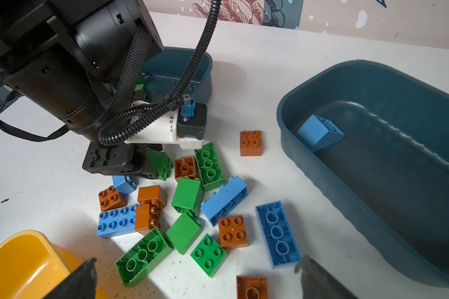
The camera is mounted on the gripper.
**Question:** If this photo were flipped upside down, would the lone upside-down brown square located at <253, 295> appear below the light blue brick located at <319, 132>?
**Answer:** no

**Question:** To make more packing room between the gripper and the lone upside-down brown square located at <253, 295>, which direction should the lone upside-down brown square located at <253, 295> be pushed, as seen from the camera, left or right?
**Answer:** right

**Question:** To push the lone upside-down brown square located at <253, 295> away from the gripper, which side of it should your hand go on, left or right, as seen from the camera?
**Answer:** left

